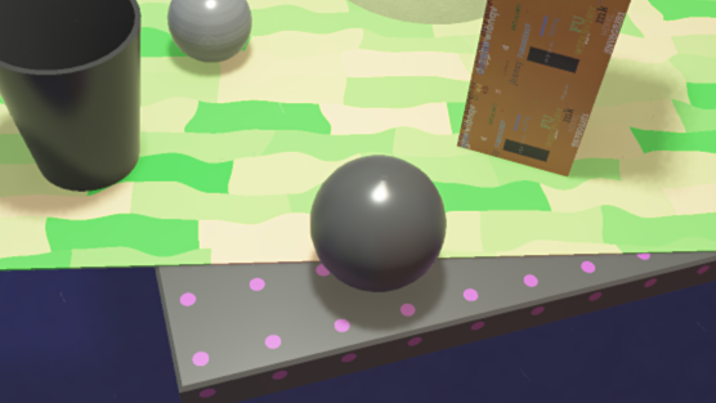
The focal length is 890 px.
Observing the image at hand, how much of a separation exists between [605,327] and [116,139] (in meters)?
1.150

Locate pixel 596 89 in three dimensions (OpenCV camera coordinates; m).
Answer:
(0.131, -0.062, 0.481)

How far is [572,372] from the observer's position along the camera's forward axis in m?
1.412

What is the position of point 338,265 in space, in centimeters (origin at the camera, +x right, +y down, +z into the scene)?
(-1.0, 3.2, 44.1)

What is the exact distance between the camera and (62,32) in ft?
1.631

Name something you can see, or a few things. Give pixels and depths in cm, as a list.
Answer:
- cup [75,103]: 44.6 cm
- ball [377,223]: 42.6 cm

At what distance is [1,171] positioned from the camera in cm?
51.4

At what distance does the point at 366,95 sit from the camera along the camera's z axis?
0.573 meters

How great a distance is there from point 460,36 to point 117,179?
0.830 feet

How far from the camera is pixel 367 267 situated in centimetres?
43.3

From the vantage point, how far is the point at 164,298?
47.0cm

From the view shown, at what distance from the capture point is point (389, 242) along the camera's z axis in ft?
1.402

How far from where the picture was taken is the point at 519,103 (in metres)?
0.507
